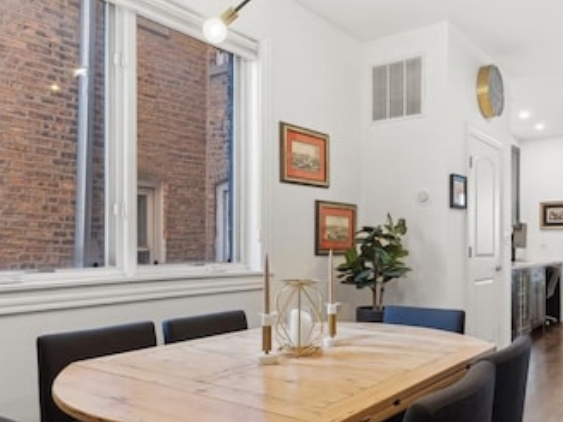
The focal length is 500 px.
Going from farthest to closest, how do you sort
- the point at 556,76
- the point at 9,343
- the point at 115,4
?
the point at 556,76 > the point at 115,4 > the point at 9,343

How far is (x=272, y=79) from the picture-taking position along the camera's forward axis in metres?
3.46

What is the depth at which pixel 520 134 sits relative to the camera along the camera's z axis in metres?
7.10

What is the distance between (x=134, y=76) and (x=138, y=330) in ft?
4.53

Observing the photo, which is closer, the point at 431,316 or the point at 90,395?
the point at 90,395

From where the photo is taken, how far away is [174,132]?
10.2 feet

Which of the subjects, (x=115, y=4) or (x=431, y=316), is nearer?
(x=431, y=316)

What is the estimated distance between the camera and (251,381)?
1.45 metres

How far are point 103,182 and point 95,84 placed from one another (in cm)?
50

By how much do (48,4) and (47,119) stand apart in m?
0.54

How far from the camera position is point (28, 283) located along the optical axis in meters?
2.33

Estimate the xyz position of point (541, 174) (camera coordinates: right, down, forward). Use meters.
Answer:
(3.97, -0.57, 7.16)

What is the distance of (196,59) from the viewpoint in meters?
3.26

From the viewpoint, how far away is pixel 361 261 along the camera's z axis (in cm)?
356

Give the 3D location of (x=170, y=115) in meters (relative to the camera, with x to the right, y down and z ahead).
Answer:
(-0.61, -0.54, 3.10)

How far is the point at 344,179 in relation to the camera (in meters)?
4.02

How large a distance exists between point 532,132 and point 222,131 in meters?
5.41

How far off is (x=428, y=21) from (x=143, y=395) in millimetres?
3413

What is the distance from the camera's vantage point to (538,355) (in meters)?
4.68

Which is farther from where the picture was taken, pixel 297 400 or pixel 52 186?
pixel 52 186

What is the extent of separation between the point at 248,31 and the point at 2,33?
135cm

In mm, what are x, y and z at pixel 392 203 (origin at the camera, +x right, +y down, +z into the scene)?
(904, -60, 3968)

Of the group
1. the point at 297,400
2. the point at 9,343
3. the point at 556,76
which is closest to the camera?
the point at 297,400
